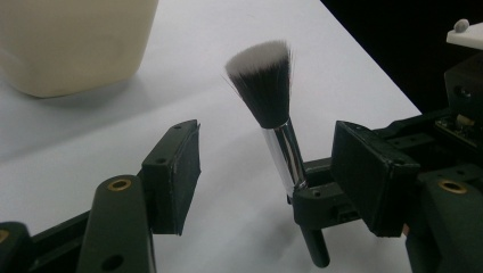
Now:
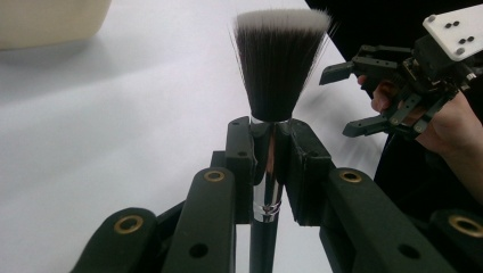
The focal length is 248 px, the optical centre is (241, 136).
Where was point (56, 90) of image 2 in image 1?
[102, 126]
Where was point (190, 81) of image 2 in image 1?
[222, 108]
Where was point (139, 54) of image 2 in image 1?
[173, 87]
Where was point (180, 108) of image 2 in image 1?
[212, 135]
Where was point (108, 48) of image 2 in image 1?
[146, 84]
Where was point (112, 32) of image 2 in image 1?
[149, 70]
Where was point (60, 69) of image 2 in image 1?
[106, 107]
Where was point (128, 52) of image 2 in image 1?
[163, 87]
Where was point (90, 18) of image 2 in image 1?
[129, 61]
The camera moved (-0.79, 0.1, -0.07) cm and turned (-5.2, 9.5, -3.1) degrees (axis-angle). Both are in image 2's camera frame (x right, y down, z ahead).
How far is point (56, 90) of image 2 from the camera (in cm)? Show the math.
Match in image 1: (102, 126)
Lens distortion: small
With the camera's turn undone = (102, 126) rotated by (5.2, -9.5, 3.1) degrees = (42, 91)
Parallax in x = 42 - 56 = -14 px
Pixels from centre = 42 - 241 = -199 px
Depth = (focal length · move right - pixels from centre · move ahead) / parallax = (248 · (-0.79) - (-199) · (-0.07)) / (-14) = (-195.92 - 13.93) / (-14) = -209.85 / (-14) = 15.0 cm
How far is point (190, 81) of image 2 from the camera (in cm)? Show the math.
Match in image 1: (222, 108)
Lens distortion: small
With the camera's turn undone = (222, 108) rotated by (5.2, -9.5, 3.1) degrees = (181, 82)
Parallax in x = 181 - 190 = -9 px, too small to triangulate
Depth by eye ≈ 21.9 cm
